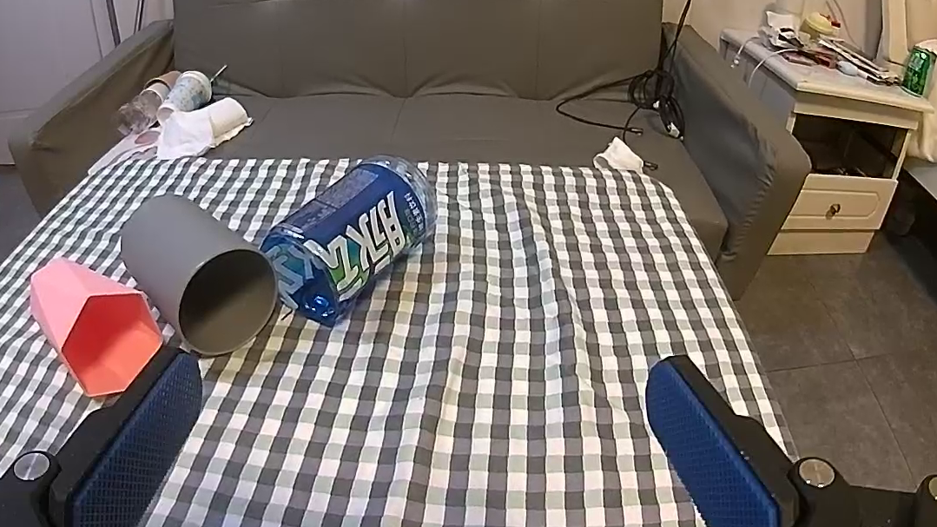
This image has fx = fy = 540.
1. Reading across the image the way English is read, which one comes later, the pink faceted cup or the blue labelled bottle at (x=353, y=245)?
the blue labelled bottle
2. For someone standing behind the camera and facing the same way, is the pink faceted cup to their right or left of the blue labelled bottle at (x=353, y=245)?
left
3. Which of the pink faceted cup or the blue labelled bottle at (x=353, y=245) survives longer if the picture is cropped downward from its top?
the pink faceted cup
